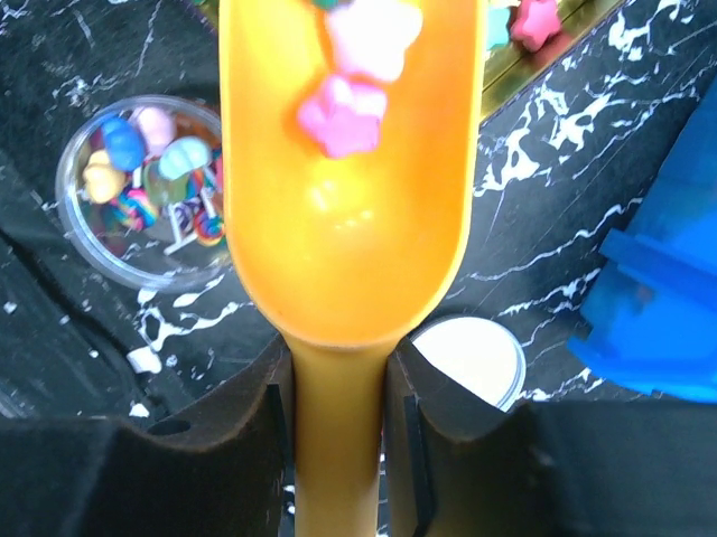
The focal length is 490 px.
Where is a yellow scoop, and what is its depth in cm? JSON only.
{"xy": [348, 228], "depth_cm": 13.7}
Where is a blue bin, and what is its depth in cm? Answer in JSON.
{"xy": [708, 276], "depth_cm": 21.6}
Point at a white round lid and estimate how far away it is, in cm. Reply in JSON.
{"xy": [467, 346], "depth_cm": 31.0}
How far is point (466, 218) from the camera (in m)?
0.115
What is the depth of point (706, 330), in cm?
21.1
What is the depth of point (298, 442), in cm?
12.1
